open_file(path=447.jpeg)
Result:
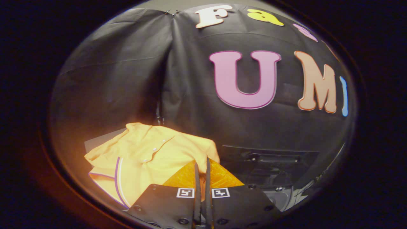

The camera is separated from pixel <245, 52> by 32 cm.
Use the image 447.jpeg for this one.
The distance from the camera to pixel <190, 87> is 50 cm.
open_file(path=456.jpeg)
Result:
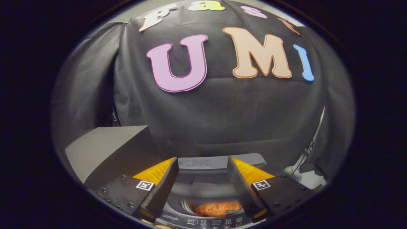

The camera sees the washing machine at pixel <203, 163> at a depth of 37 cm.
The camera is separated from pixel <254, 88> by 39 cm.
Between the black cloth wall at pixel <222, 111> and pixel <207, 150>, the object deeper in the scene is pixel <207, 150>.
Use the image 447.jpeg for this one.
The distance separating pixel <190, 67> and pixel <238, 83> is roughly 25 cm.
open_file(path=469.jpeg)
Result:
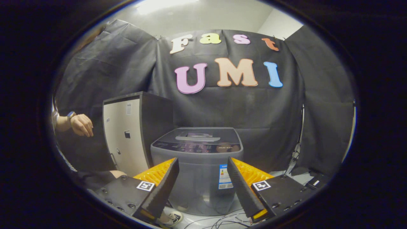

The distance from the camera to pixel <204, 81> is 77 cm.
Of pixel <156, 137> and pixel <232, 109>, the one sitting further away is pixel <232, 109>.
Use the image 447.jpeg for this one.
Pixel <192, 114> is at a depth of 56 cm.
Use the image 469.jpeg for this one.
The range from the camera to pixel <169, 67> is 84 cm.
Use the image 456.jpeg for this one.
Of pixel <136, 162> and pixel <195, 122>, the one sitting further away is pixel <195, 122>.
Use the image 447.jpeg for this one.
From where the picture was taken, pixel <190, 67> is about 46 cm away.
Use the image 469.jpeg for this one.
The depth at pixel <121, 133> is 38 cm.
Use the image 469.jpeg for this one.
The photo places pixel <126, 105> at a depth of 36 cm.
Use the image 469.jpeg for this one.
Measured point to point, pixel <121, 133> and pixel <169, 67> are 78 cm apart.
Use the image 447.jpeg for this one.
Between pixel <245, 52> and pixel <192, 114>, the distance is 44 cm.
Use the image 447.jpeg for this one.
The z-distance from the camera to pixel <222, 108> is 47 cm.
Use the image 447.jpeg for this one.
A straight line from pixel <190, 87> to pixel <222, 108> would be 20 cm long.
